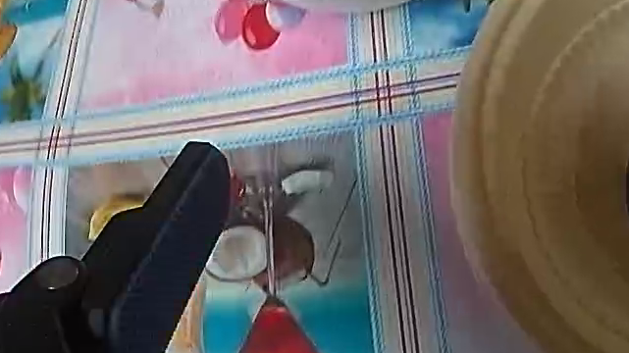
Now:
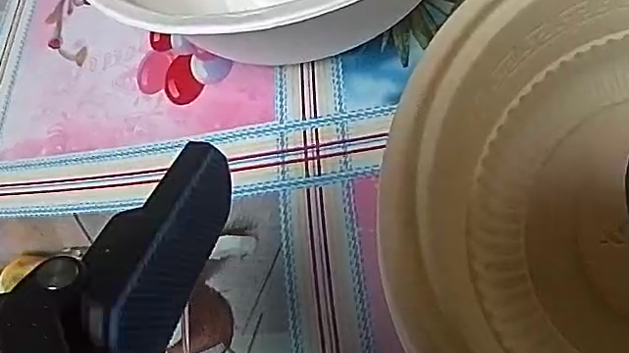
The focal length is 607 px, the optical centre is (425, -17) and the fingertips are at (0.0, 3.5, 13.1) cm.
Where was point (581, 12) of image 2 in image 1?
out of view
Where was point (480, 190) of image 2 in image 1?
[539, 130]
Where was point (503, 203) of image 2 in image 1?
[560, 141]
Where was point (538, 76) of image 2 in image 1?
[589, 26]
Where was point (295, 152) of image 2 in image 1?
[368, 93]
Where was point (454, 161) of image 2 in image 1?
[519, 105]
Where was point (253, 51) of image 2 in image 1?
[324, 0]
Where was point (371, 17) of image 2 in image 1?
out of view
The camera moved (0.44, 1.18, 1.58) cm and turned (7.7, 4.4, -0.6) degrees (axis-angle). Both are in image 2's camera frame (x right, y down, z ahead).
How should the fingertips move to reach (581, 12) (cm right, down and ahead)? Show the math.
Same point in image 1: out of view, so can't triangulate
Depth by eye ≈ 15.4 cm
Right of the camera = (x - centre x) · depth / focal length = (581 - 425) · 15.4 / 607 = 4.0 cm
Down from the camera = (y - centre y) · depth / focal length = (12 - (-17)) · 15.4 / 607 = 0.7 cm
From the fingertips = (right, down, depth) - fingertips = (4.0, 0.7, 15.4) - (0.0, 3.5, 13.1) = (4.0, -2.8, 2.3) cm
Between the fingers? no
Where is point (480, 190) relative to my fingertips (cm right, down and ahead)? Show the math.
Same point in image 1: (539, 130)
Lens distortion: too large to triangulate
Depth by eye ≈ 14.3 cm
Right of the camera ≈ 1.3 cm
Down from the camera ≈ 5.1 cm
From the fingertips = (right, down, depth) - fingertips = (1.3, 5.1, 14.3) - (0.0, 3.5, 13.1) = (1.3, 1.6, 1.2) cm
Between the fingers? no
